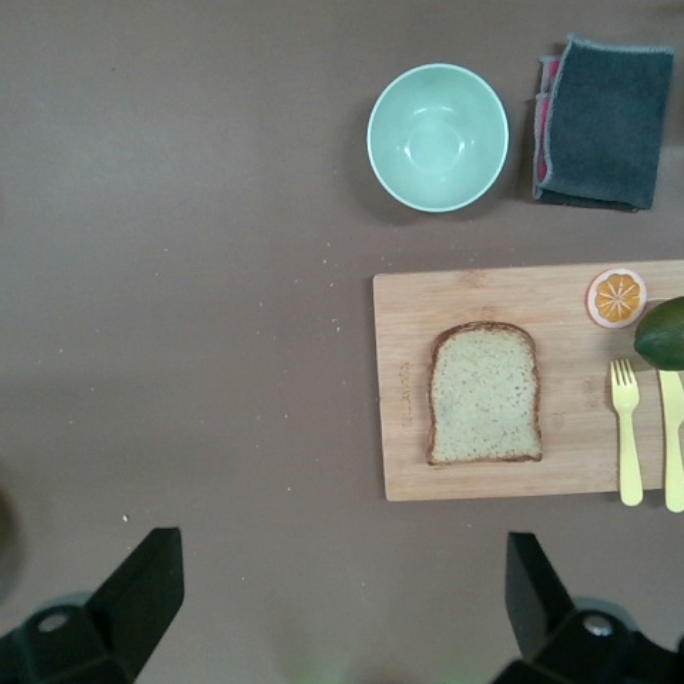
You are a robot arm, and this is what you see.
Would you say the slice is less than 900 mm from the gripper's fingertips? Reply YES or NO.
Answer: YES
